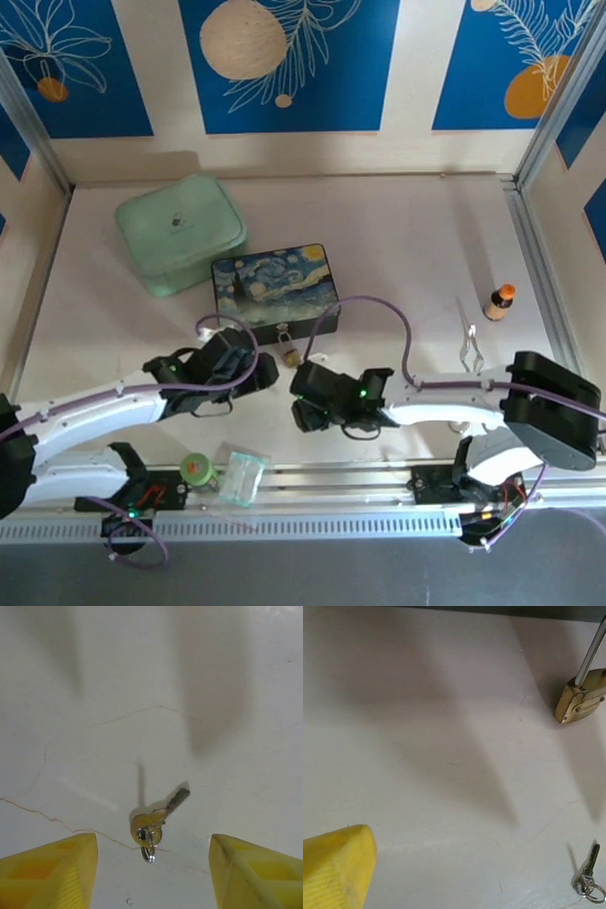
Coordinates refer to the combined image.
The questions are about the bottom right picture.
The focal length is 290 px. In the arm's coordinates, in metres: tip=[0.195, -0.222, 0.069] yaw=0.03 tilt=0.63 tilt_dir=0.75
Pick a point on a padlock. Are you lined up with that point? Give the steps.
Padlock: pixel (585, 699)
Spot straight below the gripper: (437, 797)
Error right in the picture ≈ 0.072 m
Error up in the picture ≈ 0.047 m
Picture right, in the arm's axes = (cos(yaw), sin(yaw)) = (cos(0.03), sin(0.03)) = (1.000, 0.030)
Picture up, in the arm's axes = (-sin(yaw), cos(yaw)) = (-0.030, 1.000)
Move = error right · picture right + error up · picture up = 0.072 · (1.000, 0.030) + 0.047 · (-0.030, 1.000) = (0.071, 0.049) m
New position = tip + move = (0.195, -0.222) + (0.071, 0.049) = (0.266, -0.173) m
Distance to move = √(0.071² + 0.049²) = 0.086 m
Lined up (within 0.02 m)? 0.086 ≥ 0.02, so no
